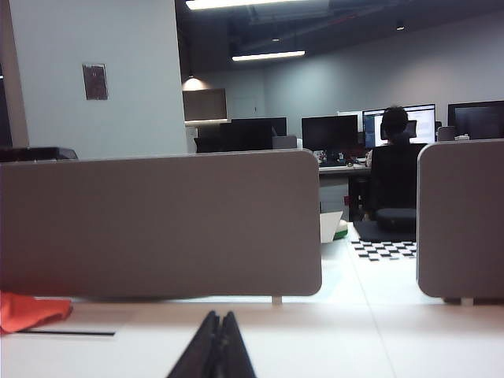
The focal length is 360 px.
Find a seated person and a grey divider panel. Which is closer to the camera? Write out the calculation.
Seated person: at (394, 121), depth ≈ 270.0 cm
Grey divider panel: at (157, 224), depth ≈ 78.8 cm
Depths: 78.8 < 270.0
Answer: grey divider panel
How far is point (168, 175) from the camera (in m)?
0.76
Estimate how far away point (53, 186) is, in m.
0.80
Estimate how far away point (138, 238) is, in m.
0.80
